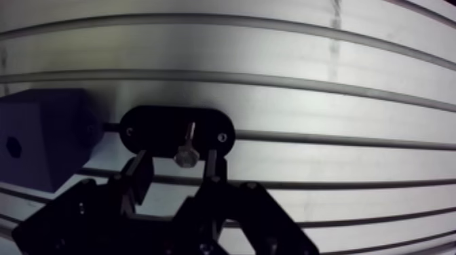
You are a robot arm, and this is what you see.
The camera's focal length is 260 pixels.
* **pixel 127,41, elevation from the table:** 0.0 cm
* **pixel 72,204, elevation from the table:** 12.8 cm
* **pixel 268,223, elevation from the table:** 13.7 cm
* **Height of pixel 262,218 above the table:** 13.4 cm
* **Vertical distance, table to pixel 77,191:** 12.0 cm
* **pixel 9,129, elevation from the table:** 7.1 cm
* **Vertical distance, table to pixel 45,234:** 15.0 cm
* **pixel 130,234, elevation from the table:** 14.7 cm
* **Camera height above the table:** 22.3 cm
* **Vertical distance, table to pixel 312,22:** 0.0 cm
